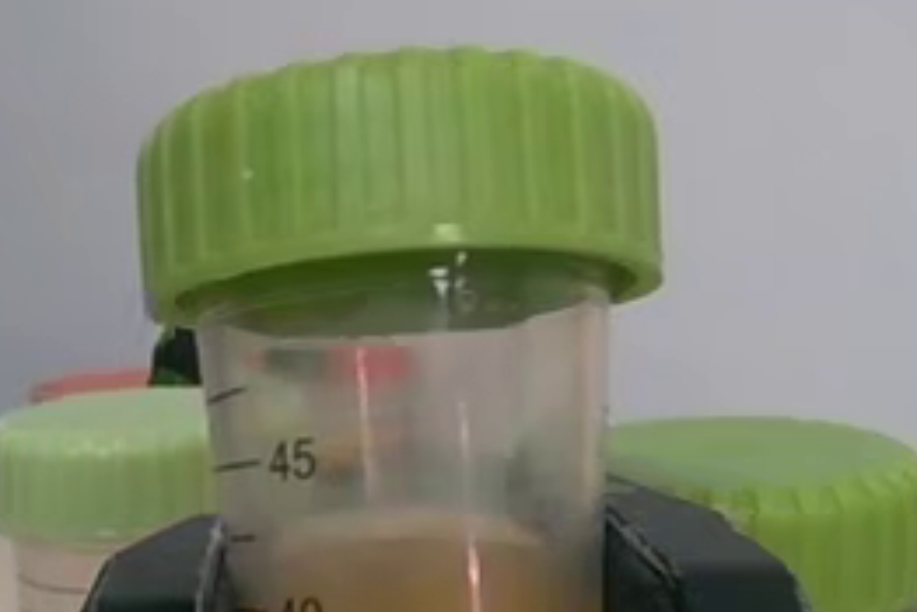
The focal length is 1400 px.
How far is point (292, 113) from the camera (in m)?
0.075
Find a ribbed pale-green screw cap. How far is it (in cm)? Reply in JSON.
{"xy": [407, 152], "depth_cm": 7.3}
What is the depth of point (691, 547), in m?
0.080
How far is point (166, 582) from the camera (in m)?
0.082
